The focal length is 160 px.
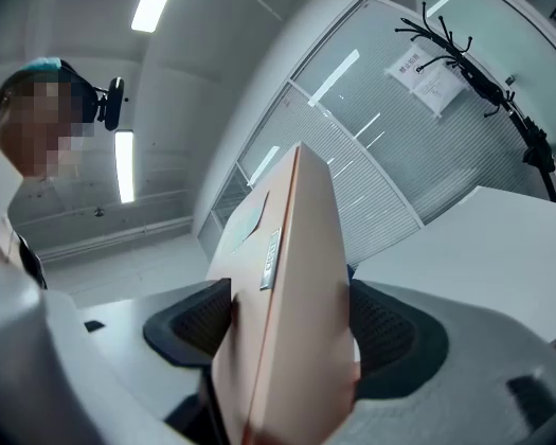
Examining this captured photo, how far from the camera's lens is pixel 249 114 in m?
1.46

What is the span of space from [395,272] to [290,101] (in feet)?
4.90

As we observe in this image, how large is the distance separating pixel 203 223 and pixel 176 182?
1.16 m

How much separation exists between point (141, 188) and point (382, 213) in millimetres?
3730

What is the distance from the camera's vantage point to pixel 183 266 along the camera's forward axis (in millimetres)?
2804

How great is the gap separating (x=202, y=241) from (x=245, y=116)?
2390 millimetres

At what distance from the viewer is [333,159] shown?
3.630 feet

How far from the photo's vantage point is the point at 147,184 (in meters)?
2.55

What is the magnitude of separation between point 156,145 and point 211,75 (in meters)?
1.39

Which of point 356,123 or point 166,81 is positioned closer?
point 356,123

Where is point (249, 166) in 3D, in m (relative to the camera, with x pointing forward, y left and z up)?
(1.689, 0.322, 0.614)

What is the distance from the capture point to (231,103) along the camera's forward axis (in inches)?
62.51

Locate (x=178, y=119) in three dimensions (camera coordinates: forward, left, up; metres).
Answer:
(1.891, 1.530, 1.512)

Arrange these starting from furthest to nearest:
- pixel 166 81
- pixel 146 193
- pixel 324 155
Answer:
pixel 146 193
pixel 166 81
pixel 324 155

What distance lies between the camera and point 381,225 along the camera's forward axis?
1.01 metres

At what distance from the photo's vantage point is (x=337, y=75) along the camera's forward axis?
2.813 ft

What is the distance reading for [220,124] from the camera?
1792 mm

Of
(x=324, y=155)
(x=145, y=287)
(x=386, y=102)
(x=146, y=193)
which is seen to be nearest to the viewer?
(x=386, y=102)

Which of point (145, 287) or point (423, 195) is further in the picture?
point (145, 287)

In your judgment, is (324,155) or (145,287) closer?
(324,155)

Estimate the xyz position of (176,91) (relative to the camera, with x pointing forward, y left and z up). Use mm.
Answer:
(1516, 1401, 1706)

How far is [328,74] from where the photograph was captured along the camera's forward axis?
0.89 m

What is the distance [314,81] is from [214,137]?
5.013ft
